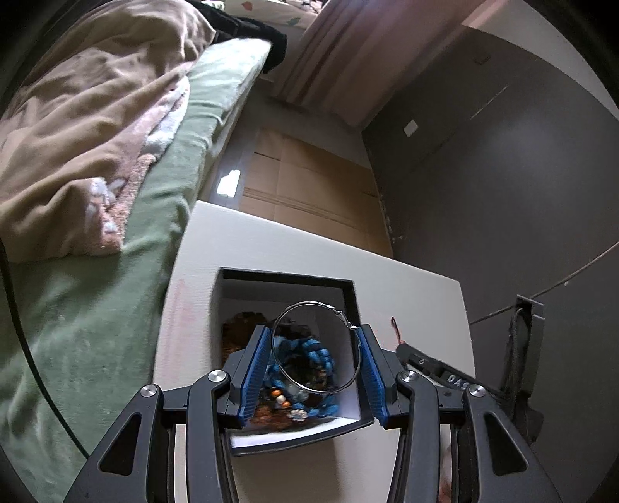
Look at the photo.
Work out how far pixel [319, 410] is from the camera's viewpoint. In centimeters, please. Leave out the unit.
15.5
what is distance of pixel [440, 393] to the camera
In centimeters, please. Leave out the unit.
6.8
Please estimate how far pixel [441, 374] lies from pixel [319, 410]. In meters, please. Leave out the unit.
0.099
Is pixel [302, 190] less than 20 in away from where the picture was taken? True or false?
False
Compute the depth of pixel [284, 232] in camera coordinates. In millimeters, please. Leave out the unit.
246
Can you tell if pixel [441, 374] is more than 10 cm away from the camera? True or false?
True
